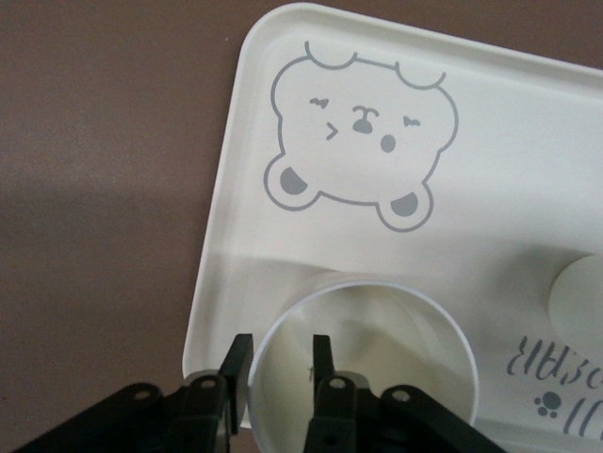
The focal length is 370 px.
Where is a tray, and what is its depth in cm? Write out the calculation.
Position in the image: (428, 160)
Edges: (215, 182), (568, 264)
Size in the image = √((568 − 215)² + (264 − 182)²) = 362 px
True size ≈ 20.2 cm
Distance = focal length × true size / size in the image = 370 × 20.2 / 362 = 20.6 cm
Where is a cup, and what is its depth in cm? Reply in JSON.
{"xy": [392, 335], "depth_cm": 18.6}
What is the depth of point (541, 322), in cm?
20.8
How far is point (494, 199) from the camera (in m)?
0.20
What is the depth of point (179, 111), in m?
0.20
